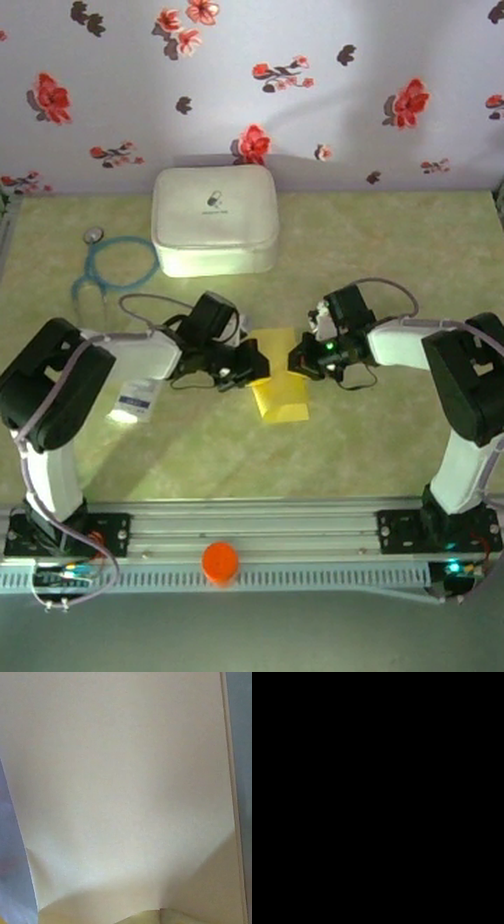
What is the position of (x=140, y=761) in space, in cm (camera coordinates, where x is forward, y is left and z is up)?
(8.4, -0.4, 0.9)

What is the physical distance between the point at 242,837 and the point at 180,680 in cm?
3.5

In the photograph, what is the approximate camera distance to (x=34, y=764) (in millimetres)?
122

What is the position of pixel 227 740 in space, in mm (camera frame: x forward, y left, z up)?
(65, -20, 11)

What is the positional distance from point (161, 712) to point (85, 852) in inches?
2.28

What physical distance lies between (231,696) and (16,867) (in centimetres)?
13.3

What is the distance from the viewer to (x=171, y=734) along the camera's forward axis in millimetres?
74

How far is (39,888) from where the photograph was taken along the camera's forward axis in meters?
0.15

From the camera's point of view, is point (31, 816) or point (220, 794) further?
point (31, 816)

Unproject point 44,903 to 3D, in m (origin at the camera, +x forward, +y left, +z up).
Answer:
(0.150, 0.035, -0.046)

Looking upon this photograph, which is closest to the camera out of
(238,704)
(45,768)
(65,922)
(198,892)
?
(238,704)

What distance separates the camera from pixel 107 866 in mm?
108

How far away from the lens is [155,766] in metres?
0.08

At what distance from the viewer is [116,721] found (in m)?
0.09

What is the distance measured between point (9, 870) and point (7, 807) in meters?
0.04

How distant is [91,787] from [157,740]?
31mm

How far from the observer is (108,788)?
3.77 inches

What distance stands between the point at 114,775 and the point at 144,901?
0.125 feet

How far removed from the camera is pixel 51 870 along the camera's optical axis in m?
0.14

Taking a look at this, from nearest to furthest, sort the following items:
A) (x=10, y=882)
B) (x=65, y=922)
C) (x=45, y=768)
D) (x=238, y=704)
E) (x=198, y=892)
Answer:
(x=238, y=704)
(x=198, y=892)
(x=45, y=768)
(x=65, y=922)
(x=10, y=882)

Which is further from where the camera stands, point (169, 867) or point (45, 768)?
point (45, 768)

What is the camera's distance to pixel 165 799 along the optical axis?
8.1 cm
